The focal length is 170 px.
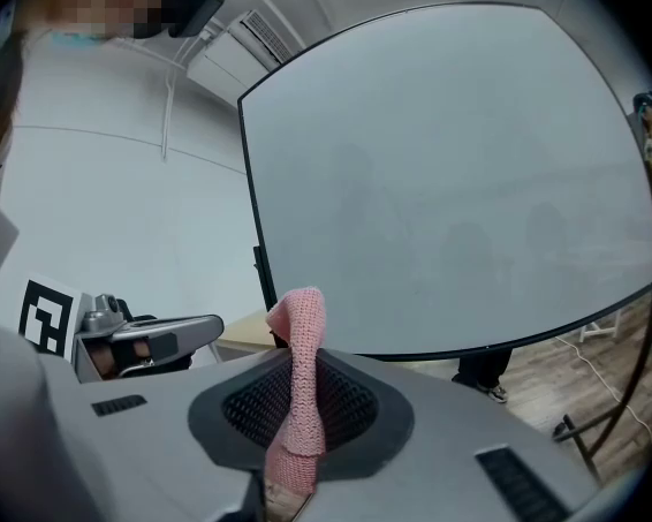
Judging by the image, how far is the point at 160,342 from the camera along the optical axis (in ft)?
0.32

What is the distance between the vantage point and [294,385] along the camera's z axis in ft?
0.29

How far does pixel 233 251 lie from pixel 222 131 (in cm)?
127.1

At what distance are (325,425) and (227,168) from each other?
6.130ft

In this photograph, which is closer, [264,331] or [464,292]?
[464,292]

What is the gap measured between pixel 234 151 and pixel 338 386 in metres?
2.07

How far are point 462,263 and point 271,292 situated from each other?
451 millimetres

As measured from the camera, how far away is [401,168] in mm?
310

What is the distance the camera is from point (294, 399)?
8.5 centimetres

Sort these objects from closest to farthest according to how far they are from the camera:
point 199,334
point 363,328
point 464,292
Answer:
point 199,334 < point 464,292 < point 363,328

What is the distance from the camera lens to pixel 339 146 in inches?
13.88

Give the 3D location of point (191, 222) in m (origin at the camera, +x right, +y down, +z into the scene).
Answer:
(-0.947, -0.280, 1.023)

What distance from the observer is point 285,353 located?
94mm

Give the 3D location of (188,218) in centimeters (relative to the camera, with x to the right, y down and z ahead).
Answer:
(-96.5, -31.2, 100.3)

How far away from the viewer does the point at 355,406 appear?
0.06 metres

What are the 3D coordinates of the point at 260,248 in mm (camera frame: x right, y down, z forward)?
(-181, -36, 463)

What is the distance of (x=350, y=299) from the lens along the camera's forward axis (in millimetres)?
376

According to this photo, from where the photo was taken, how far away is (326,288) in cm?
39.8

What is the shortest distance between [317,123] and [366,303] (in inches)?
17.27

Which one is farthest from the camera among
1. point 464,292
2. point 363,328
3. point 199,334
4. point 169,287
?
point 169,287

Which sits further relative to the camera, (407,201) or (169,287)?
(169,287)

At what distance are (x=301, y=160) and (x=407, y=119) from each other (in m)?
0.26

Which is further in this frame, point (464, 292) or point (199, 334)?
point (464, 292)
